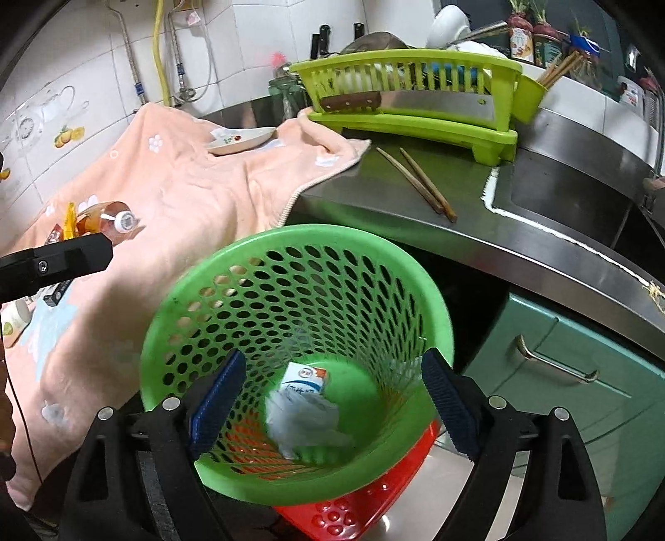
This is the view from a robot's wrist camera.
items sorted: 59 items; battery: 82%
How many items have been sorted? 59 items
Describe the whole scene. A gripper reaches over a green perforated basket holding a small packet and some crumpled white material. Behind it are a metal counter with a green dish rack, a large knife and chopsticks, next to a sink. A peach cloth covers the surface on the left, in front of a white tiled wall.
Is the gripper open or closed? It's open.
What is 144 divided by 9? 16
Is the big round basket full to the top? No, it only has a couple of items at the bottom.
Report the depth value at the spot at pixel (305, 375). (Unit: mm) Answer in a sentence. The spot at pixel (305, 375) lies at roughly 375 millimetres from the camera.
